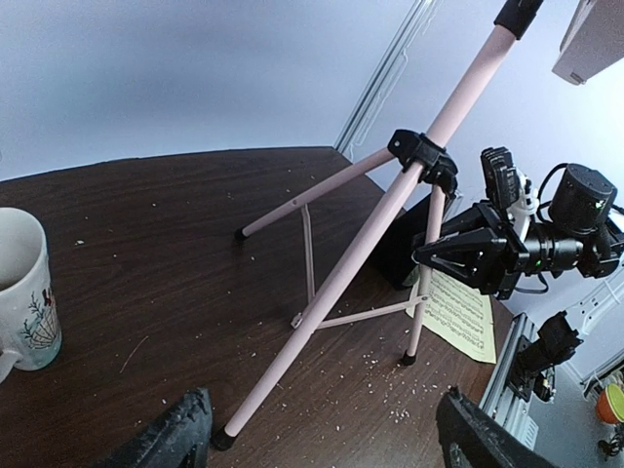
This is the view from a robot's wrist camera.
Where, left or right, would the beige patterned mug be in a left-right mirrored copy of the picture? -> right
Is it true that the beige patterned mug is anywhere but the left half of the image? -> no
